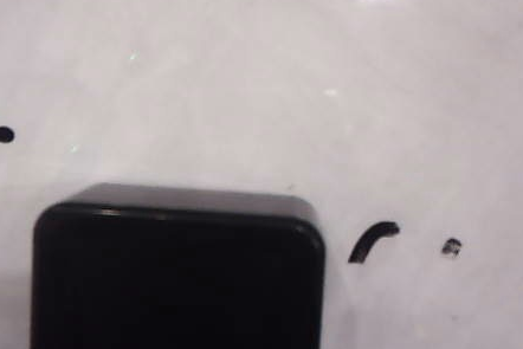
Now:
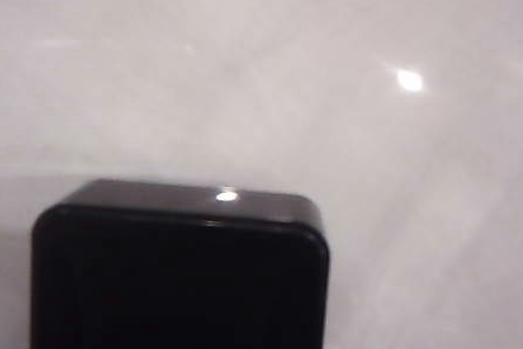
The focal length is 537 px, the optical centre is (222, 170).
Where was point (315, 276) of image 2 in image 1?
on the gripper
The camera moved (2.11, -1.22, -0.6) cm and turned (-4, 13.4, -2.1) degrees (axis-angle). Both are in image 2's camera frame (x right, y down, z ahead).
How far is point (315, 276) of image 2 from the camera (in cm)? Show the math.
In image 1: it moves with the camera, so can't triangulate
Estimated depth ≈ 9.8 cm
